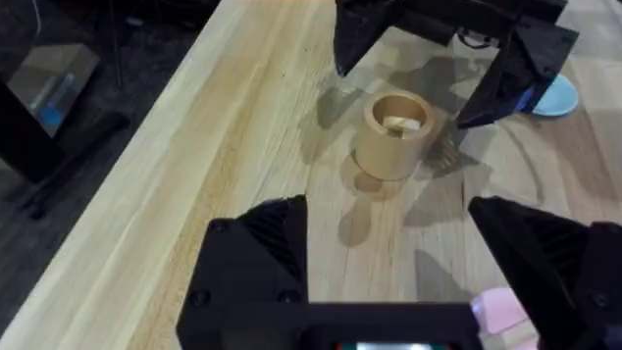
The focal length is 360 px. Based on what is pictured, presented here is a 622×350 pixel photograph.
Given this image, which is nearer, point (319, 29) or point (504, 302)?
point (504, 302)

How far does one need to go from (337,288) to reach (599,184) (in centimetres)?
26.2

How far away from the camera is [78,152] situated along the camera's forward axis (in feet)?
4.38

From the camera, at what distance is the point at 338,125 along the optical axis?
36.4 cm

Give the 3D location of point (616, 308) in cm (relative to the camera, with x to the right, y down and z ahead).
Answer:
(8.6, 3.8, 10.1)

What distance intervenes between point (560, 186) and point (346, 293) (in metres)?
0.22

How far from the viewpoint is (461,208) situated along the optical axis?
30.9 cm

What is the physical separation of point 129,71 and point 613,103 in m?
1.80

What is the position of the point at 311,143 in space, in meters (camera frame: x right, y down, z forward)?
(0.000, -0.031, 0.348)

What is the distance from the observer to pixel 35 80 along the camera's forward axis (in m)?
1.44

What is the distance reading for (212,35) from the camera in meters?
0.45

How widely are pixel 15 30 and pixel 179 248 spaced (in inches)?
90.61

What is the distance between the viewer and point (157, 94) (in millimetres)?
1598

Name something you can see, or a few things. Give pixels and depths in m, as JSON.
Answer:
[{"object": "container", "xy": [393, 135], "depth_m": 0.281}]

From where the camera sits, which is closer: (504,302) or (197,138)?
(504,302)

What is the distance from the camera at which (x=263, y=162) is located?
13.15 inches

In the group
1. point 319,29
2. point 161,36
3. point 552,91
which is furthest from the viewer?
point 161,36

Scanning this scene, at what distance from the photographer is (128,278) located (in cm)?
26.6
